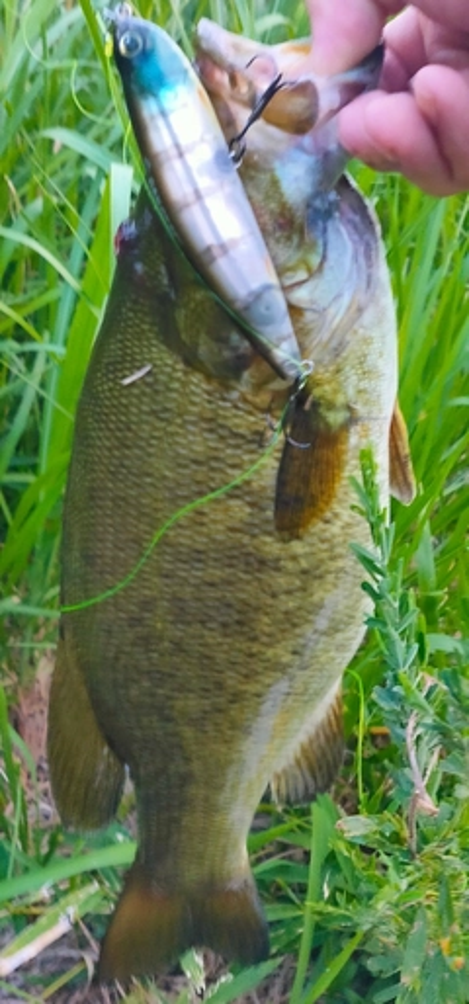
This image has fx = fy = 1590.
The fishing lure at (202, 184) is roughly 2.4 centimeters across.
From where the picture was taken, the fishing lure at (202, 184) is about 50.3 centimeters away.
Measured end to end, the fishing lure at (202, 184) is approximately 13.0 centimeters.
